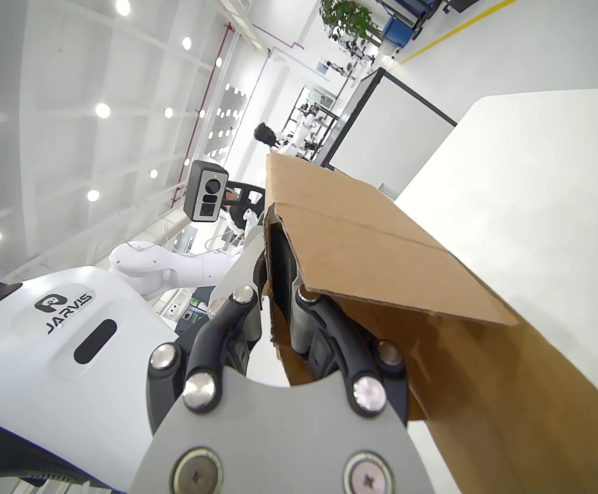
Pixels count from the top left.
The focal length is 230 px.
(1) Please verify whether the lens is less than 200cm from the spot at pixel <40, 199>.
Solution: no
(2) From the viewpoint of this shot, is the spot at pixel <59, 336> under 50cm away?
Solution: yes
(3) Give the range difference of the spot at pixel <144, 168> relative to the spot at pixel <359, 173>.
Solution: Depth difference is 408.9cm.
(4) Depth estimate for the spot at pixel <254, 26>, please.
Solution: Around 558.4cm.
(5) Please report the distance between the lens and the spot at pixel <132, 433>.
Solution: Maybe 28.1cm.
(6) Checking: how far is the spot at pixel <376, 154> from my camera right now?
Solution: It's roughly 85.5cm from the lens.
(7) Tell me how far it is between the spot at pixel <144, 168> and the spot at pixel <359, 173>.
Solution: Around 552.9cm, point to point.
(8) Compute the norm of the vector from the spot at pixel <59, 336> to the spot at pixel <254, 26>.
Solution: Around 782.8cm.
